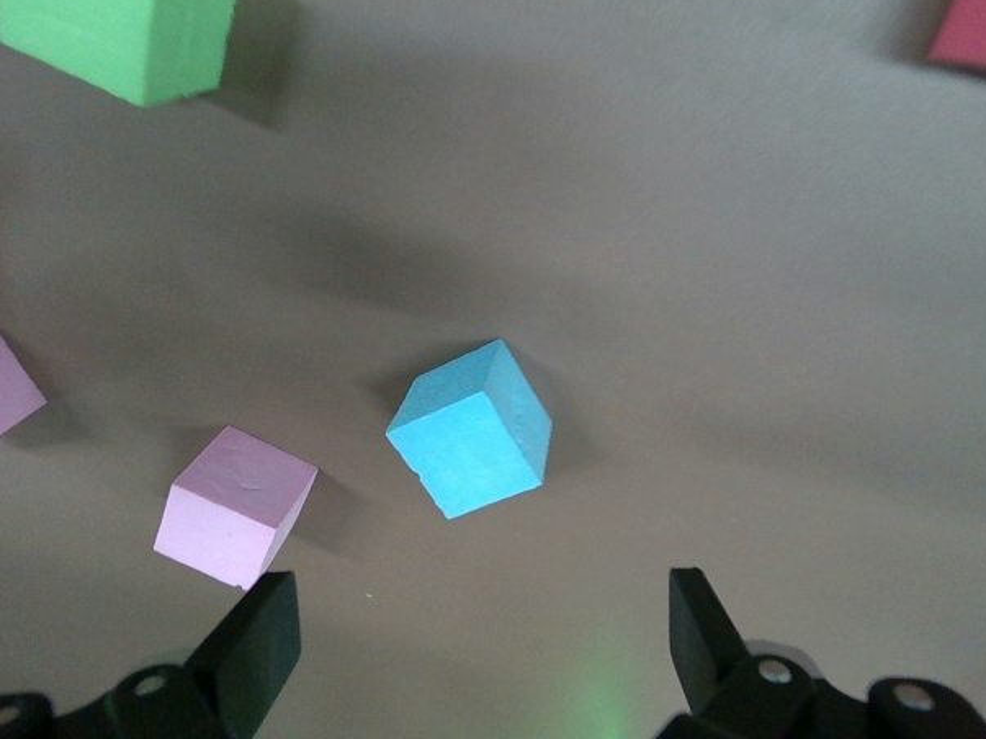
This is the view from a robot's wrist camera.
[request] Tap the small pink foam cube at <20, 396> on its side farthest from the blue block at <470, 427>. Does it scoot right or left as the camera sees it?
[reply] right
[request] If the robot visits the blue block at <470, 427> first and then the small pink foam cube at <20, 396>, which way does it travel between them, left or right?
[reply] left
